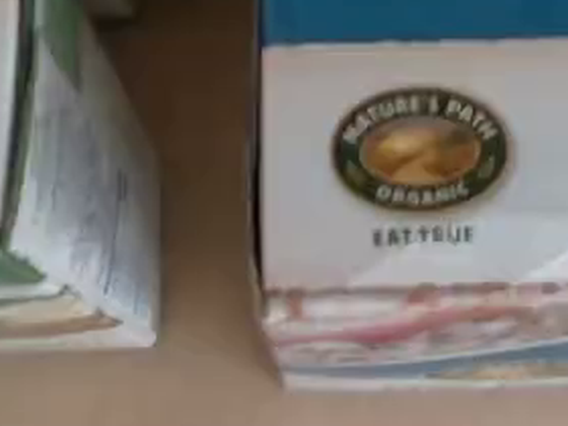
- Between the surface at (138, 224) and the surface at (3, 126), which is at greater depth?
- The surface at (138, 224)
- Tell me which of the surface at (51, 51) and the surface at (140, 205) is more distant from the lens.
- The surface at (140, 205)
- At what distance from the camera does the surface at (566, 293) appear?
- 205 millimetres
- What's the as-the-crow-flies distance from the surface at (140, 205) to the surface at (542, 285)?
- 173 millimetres
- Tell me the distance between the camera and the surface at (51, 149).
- 228 millimetres
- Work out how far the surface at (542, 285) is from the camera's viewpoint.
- 199 millimetres
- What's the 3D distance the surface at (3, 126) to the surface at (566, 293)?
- 98 millimetres
